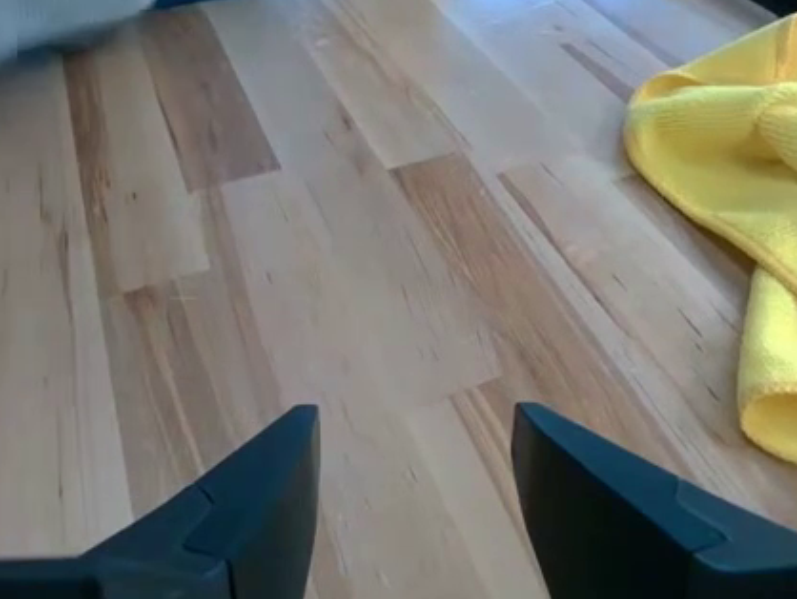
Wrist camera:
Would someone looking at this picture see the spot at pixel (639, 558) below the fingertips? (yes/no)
Yes.
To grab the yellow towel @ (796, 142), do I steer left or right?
right
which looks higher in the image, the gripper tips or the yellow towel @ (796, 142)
The yellow towel @ (796, 142).
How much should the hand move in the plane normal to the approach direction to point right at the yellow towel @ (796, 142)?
165 millimetres right, 37 millimetres up.
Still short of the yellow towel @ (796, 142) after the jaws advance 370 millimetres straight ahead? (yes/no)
No.
